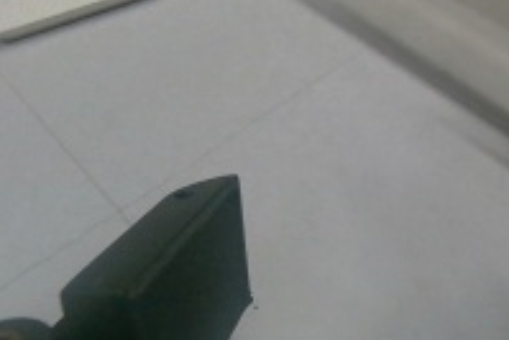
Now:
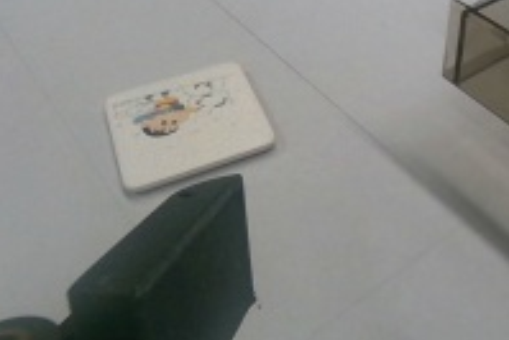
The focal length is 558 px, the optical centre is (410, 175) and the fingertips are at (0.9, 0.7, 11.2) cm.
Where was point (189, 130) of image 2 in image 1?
out of view
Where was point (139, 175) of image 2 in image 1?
[4, 21]
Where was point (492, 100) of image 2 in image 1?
out of view
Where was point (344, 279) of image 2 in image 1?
[237, 105]
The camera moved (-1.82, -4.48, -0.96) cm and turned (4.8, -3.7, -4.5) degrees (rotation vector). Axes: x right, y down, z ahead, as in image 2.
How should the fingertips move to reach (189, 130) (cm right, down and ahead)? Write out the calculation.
Match in image 1: out of view, so can't triangulate
Estimated depth ≈ 21.6 cm
Right of the camera = (x − centre x) × depth ÷ focal length = (189 − 410) × 21.6 ÷ 558 = -8.6 cm
Down from the camera = (y − centre y) × depth ÷ focal length = (130 − 175) × 21.6 ÷ 558 = -1.7 cm
From the fingertips = (right, down, depth) − fingertips = (-8.6, -1.7, 21.6) − (0.9, 0.7, 11.2) = (-9.5, -2.4, 10.4) cm
Between the fingers? no
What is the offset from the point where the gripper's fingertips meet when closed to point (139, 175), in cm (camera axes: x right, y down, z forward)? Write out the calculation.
Match in image 1: (4, 21)
Lens distortion: small
Corrected for the turn = (4, 21) rotated by (-4.8, 3.7, 4.5) degrees = (75, 48)
Parallax in y = 48 − 175 = -127 px
Pixels from centre = 48 − 175 = -127 px
Depth = (focal length × move down − pixels from centre × move ahead) ÷ parallax = (558 × (-4.48) − (-127) × (-0.96)) ÷ (-127) = (-2499.84 − 121.92) ÷ (-127) = -2621.76 ÷ (-127) = 20.6 cm
Right of the camera = (x − centre x) × depth ÷ focal length = (139 − 410) × 20.6 ÷ 558 = -10.0 cm
Down from the camera = (y − centre y) × depth ÷ focal length = (175 − 175) × 20.6 ÷ 558 = 0.0 cm
From the fingertips = (right, down, depth) − fingertips = (-10.0, 0.0, 20.6) − (0.9, 0.7, 11.2) = (-10.9, -0.7, 9.4) cm
Between the fingers? no
